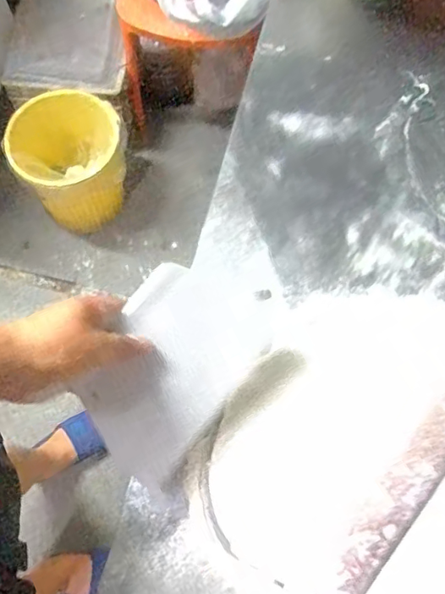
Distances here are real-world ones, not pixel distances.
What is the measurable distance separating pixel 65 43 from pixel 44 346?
51.83 inches

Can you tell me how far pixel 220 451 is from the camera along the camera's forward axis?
0.515 meters

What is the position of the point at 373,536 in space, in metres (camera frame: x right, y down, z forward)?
(0.094, 0.150, 0.339)

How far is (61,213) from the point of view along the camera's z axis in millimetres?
1381

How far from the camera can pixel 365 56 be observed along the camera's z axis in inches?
27.06

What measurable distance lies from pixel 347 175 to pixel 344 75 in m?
0.145

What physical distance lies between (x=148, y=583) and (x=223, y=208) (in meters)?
0.388

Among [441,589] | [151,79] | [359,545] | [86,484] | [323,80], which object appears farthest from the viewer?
[151,79]

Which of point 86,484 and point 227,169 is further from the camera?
point 86,484

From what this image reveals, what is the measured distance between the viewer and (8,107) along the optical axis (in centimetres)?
136.0

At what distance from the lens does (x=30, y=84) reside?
135.1 centimetres

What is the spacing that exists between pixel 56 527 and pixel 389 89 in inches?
44.02

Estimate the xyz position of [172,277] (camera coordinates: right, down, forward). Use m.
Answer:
(-0.045, -0.017, 0.467)

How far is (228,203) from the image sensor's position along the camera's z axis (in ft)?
1.997

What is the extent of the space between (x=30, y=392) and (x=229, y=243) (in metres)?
0.284

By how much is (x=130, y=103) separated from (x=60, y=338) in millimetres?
1233

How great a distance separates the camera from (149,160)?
5.120 ft

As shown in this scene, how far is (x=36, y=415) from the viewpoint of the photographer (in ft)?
4.346

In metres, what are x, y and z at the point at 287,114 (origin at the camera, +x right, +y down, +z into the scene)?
(0.078, -0.223, 0.655)

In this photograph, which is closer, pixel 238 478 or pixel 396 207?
pixel 238 478

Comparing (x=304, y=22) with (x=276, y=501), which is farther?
(x=304, y=22)

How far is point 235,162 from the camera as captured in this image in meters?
0.626

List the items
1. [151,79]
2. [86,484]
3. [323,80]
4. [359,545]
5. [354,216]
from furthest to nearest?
[151,79], [86,484], [323,80], [354,216], [359,545]
